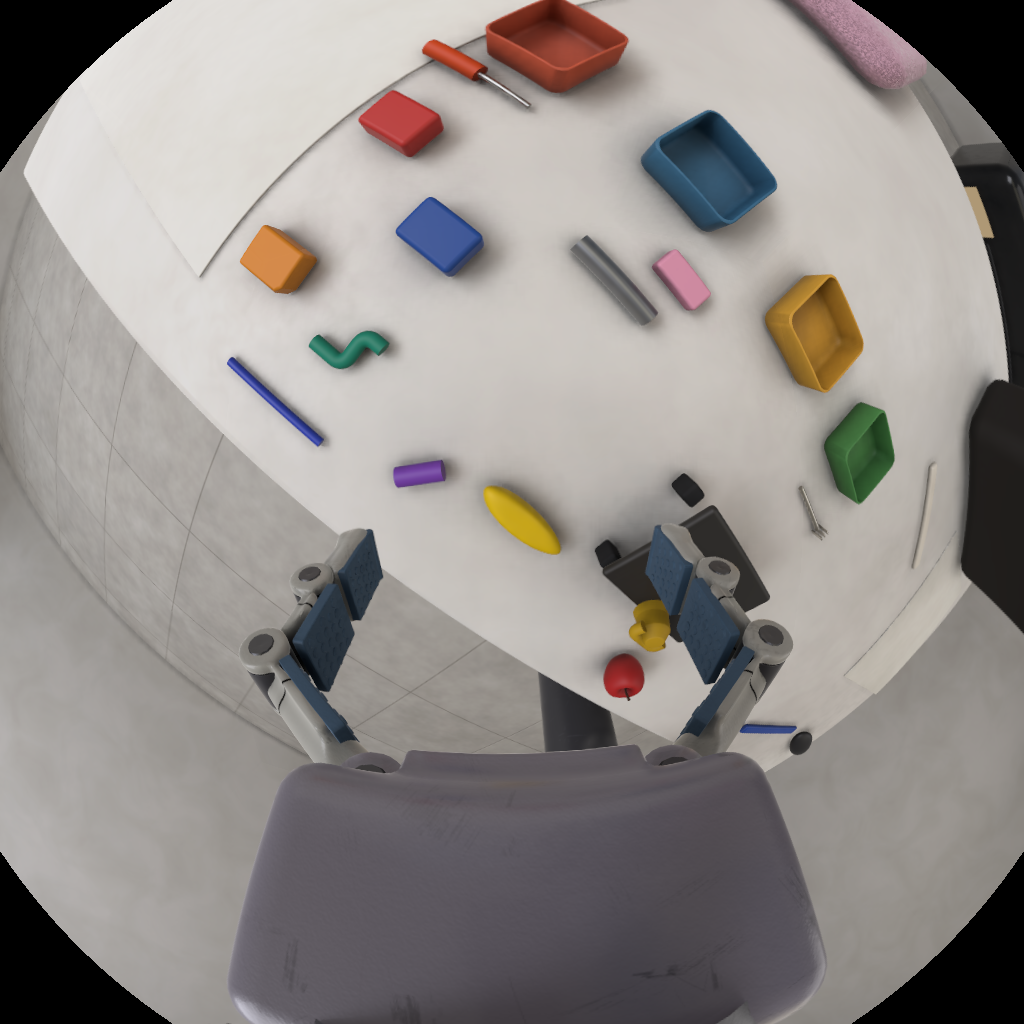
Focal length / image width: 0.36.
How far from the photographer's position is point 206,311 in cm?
19.9

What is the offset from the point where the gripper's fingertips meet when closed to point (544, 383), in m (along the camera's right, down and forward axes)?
(0.021, -0.104, 0.105)

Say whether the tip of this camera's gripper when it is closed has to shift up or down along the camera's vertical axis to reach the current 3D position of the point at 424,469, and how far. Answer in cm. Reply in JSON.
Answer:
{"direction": "up", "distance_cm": 4.5}

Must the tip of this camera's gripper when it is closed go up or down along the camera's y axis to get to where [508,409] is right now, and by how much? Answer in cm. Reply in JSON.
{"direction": "up", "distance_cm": 8.7}

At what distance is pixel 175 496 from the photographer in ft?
3.401

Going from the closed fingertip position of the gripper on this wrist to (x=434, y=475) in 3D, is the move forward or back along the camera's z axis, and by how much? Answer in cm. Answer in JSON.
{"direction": "forward", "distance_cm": 11.8}

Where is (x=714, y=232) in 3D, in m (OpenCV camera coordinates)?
(0.149, -0.205, 0.188)

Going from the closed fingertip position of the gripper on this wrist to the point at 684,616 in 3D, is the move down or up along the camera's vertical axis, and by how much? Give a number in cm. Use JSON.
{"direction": "down", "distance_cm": 1.9}

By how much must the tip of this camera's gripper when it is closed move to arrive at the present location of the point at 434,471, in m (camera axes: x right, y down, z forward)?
(-0.056, -0.044, 0.117)

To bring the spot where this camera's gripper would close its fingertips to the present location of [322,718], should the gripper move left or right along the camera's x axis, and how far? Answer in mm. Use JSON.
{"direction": "left", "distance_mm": 40}

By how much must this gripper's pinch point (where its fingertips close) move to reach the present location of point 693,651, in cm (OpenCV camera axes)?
(5.5, 2.8, -4.0)

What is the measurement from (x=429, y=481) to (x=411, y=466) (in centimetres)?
1.7

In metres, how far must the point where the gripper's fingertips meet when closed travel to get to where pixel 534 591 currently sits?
0.196

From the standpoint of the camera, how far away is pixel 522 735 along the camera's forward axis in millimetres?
1691

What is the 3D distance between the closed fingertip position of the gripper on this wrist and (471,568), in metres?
0.180

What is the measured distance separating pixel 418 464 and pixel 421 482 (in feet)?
0.043

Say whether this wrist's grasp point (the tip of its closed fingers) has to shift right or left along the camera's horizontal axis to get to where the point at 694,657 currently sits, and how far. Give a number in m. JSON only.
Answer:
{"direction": "right", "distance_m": 0.055}

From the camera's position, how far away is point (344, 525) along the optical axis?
292mm

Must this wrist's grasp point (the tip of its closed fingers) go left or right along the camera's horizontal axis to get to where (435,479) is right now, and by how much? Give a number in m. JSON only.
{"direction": "left", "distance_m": 0.056}

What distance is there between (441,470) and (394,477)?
0.035 m
